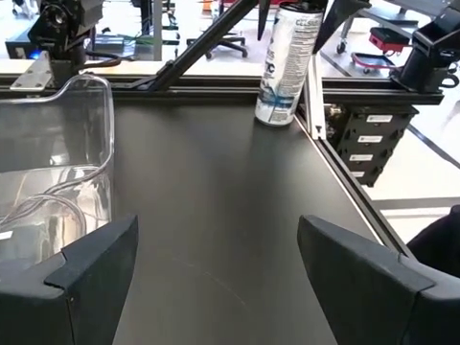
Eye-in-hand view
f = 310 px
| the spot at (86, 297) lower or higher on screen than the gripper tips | lower |
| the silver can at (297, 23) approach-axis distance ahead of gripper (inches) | 12.6 |
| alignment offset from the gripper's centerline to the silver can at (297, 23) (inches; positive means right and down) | [4.7, -4.0] |
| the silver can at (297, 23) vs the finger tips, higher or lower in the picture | higher |
